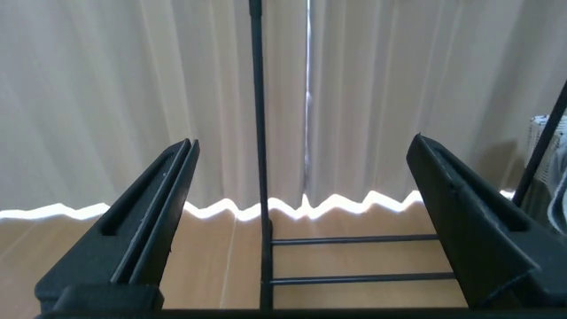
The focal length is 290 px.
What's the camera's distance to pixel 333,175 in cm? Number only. 111.6
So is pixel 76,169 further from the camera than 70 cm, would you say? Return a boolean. true
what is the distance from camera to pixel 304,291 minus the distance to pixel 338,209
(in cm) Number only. -30.8
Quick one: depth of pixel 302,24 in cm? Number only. 83.8
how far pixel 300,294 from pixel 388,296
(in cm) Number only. 25.7
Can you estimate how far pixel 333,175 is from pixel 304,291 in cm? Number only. 44.4
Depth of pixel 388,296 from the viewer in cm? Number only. 83.8
